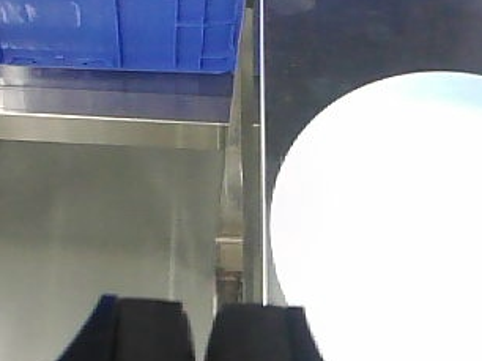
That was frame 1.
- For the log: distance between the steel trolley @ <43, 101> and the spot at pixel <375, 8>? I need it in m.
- Approximately 0.521 m.
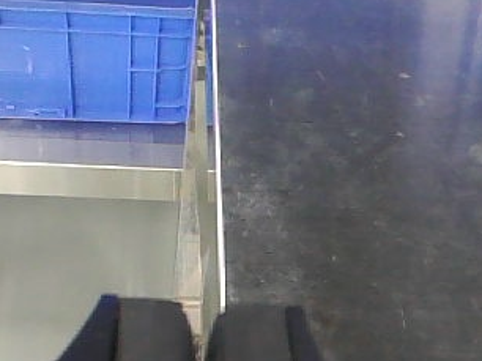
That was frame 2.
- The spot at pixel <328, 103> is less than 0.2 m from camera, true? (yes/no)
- no
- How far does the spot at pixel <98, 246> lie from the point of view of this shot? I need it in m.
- Approximately 1.258 m.
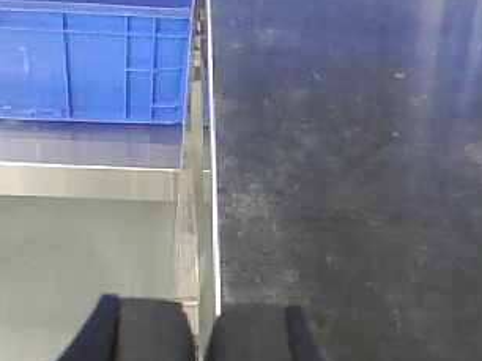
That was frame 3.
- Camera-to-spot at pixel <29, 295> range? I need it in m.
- Somewhere near 1.191 m.
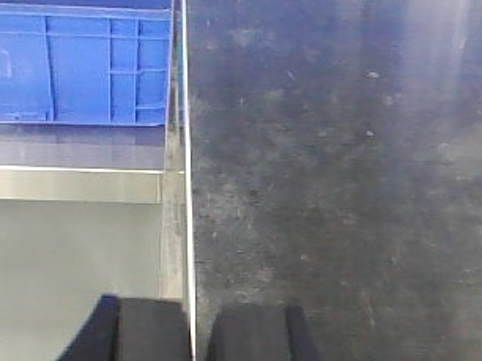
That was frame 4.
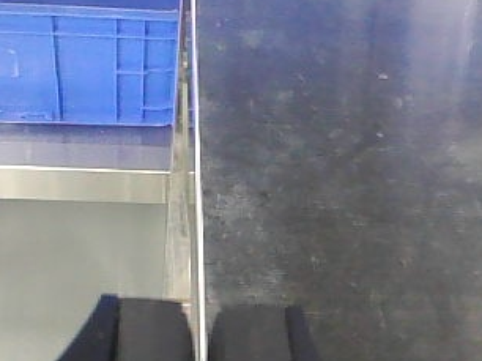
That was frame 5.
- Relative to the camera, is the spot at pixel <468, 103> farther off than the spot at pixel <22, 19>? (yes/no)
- no
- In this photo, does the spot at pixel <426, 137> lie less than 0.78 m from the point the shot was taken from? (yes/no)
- yes
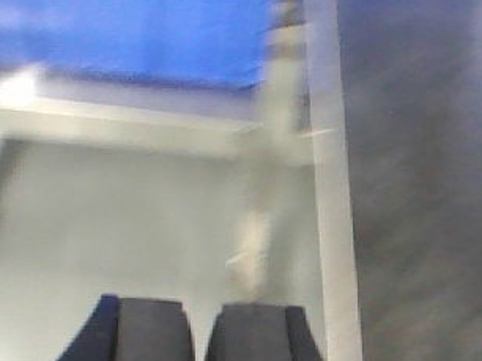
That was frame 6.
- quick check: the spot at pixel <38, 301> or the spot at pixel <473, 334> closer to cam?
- Going with the spot at pixel <473, 334>.
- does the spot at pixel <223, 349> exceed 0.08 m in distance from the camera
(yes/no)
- yes
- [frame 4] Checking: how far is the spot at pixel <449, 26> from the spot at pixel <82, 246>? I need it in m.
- My estimate is 0.983 m.
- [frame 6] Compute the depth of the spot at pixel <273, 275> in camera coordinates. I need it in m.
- Around 1.121 m.
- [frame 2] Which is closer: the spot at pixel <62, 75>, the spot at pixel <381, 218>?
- I'd say the spot at pixel <381, 218>.
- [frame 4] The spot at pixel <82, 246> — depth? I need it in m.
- Estimated at 1.273 m.
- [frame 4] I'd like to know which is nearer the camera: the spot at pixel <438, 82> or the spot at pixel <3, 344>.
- The spot at pixel <438, 82>, it seems.
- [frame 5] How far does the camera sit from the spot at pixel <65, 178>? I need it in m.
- 0.842 m, roughly.
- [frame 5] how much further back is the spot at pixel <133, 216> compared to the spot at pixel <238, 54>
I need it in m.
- 0.947 m more distance.
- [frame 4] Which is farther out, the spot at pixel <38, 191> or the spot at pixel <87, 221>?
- The spot at pixel <87, 221> is further.
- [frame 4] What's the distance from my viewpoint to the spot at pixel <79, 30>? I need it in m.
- 0.773 m from the camera.
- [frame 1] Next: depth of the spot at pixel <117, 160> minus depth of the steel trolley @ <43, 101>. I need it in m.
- 0.444 m, approximately.
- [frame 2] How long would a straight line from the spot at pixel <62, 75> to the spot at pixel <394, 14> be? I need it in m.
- It's about 0.490 m.
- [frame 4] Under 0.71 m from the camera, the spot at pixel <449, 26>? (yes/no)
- yes
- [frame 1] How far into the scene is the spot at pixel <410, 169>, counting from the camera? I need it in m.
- Approximately 0.394 m.
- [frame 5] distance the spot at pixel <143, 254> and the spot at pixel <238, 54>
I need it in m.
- My estimate is 0.935 m.
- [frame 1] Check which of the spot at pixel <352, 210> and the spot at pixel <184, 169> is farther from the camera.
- That would be the spot at pixel <184, 169>.
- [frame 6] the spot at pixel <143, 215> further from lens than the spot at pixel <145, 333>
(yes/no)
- yes
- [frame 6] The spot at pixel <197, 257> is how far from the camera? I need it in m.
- 1.257 m or so.
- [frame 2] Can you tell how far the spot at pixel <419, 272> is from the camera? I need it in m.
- 0.315 m from the camera.
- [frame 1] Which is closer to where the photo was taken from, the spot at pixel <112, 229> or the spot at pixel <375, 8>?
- It looks like the spot at pixel <375, 8> is nearer.
